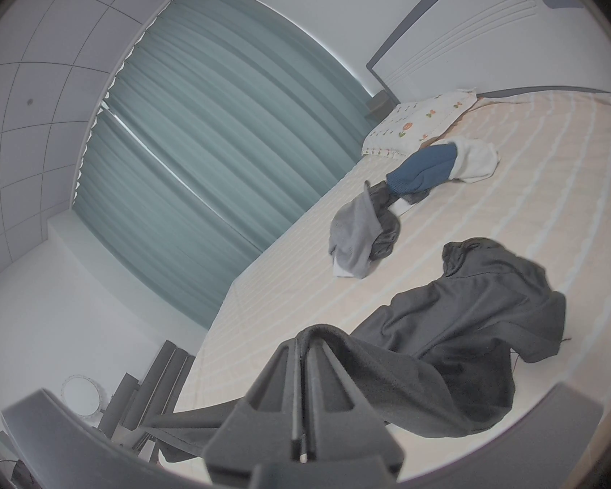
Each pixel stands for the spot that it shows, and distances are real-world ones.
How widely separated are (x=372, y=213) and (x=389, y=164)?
0.48 metres

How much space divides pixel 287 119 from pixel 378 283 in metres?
1.43

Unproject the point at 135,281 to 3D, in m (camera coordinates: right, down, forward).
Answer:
(-2.300, 0.506, 1.945)

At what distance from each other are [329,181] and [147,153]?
174.5 centimetres

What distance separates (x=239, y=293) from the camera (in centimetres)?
119.7

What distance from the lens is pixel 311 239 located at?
34.45 inches

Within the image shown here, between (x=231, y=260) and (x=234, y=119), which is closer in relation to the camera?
(x=234, y=119)

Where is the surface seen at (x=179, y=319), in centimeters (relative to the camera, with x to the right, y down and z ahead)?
(-173.7, 104.9, 215.7)

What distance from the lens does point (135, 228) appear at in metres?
1.65

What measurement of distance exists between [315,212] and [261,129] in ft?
2.80

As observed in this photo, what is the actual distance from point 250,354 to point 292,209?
125.8 centimetres

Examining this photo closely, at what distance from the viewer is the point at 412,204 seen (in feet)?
1.55

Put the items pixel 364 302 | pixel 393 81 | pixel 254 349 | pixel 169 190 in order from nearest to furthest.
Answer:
1. pixel 364 302
2. pixel 254 349
3. pixel 393 81
4. pixel 169 190

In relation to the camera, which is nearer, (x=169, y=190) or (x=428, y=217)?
(x=428, y=217)

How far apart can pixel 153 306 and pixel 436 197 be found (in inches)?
116.89

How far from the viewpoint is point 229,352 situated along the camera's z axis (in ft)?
2.22

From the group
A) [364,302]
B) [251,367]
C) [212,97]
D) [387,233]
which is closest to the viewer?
[364,302]

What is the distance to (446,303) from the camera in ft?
0.69

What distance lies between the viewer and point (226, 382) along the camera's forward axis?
1.732ft

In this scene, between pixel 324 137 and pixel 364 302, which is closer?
pixel 364 302

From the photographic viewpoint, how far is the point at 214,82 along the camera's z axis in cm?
111.9

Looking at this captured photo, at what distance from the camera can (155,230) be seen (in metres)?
1.67

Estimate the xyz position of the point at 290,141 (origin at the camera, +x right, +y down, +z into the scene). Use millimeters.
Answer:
(-115, -819, 1378)
